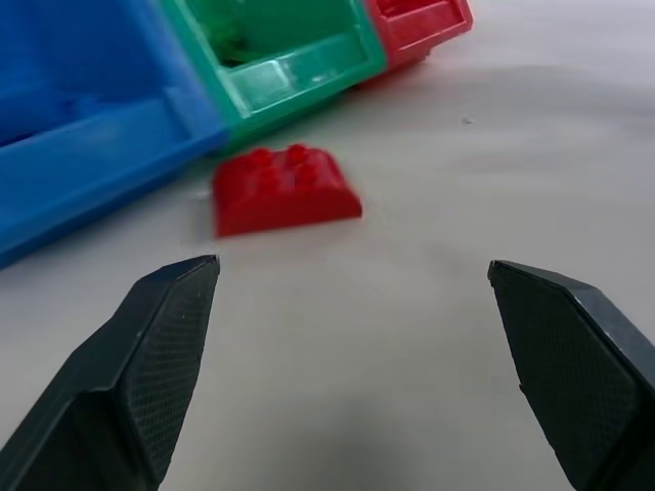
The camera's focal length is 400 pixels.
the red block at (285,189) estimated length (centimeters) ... 5.9
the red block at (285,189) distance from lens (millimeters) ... 167
